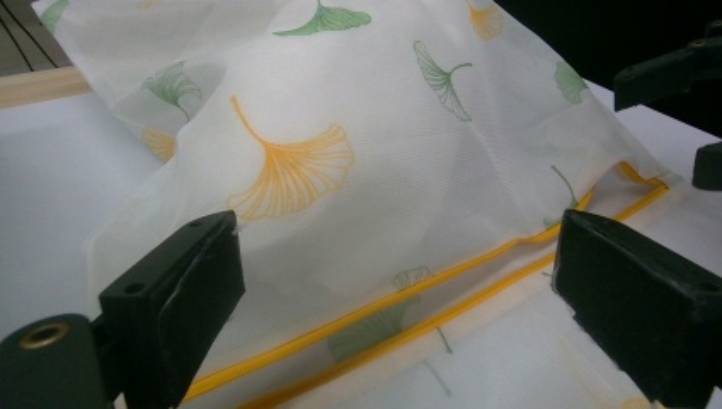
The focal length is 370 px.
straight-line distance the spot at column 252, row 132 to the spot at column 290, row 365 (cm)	10.5
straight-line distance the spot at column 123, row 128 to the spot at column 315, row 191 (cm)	19.2
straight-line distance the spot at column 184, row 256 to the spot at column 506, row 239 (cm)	19.3
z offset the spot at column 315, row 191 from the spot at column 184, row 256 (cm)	8.9
